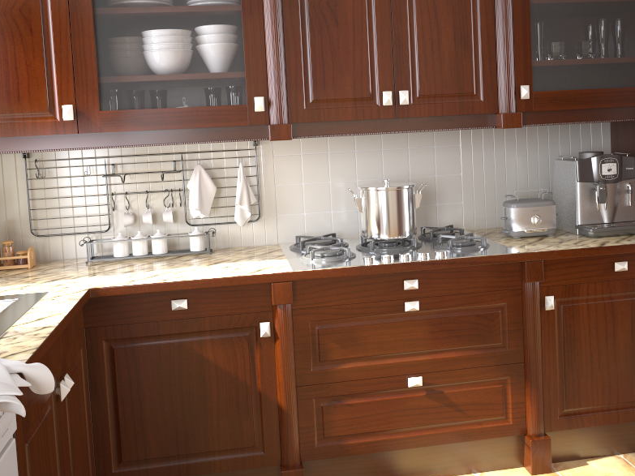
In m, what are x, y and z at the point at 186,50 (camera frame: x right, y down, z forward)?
(-0.45, -0.64, 2.44)

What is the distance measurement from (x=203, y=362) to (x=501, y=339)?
3.48 feet

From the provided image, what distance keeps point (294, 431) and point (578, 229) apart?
1.34 meters

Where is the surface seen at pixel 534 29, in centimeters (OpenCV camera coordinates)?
(81, -77, 258)

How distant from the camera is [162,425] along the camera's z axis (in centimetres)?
249

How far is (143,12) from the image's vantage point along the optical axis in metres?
2.40

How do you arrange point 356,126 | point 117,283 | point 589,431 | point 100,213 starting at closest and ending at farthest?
point 117,283 → point 356,126 → point 589,431 → point 100,213

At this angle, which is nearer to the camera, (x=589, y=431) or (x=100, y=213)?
(x=589, y=431)

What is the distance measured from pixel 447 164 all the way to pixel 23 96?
1.70 metres

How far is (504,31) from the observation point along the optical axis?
254 cm

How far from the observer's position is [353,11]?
2486 mm

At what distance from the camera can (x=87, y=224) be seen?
292 centimetres

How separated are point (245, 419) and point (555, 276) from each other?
121 centimetres

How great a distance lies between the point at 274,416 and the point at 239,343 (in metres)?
0.29

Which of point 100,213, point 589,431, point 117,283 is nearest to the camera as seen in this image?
point 117,283

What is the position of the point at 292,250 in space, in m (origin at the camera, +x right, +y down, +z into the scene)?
(-0.10, 0.05, 2.84)

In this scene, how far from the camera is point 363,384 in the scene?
101 inches

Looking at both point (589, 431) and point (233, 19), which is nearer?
point (233, 19)

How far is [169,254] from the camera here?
2843 mm

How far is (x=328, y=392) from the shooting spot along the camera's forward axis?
100 inches

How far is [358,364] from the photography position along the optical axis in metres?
2.56

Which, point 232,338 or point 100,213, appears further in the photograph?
point 100,213

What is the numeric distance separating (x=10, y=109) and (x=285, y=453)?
1488mm
